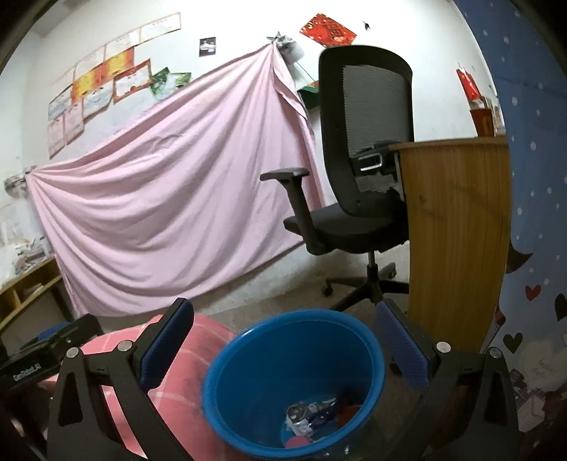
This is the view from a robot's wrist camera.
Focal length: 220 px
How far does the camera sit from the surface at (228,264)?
111.3cm.

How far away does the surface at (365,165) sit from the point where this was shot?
49.9cm.

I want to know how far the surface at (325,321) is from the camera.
33.7cm.

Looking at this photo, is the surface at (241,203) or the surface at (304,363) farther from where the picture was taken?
The surface at (241,203).

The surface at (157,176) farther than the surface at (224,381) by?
64.4cm.

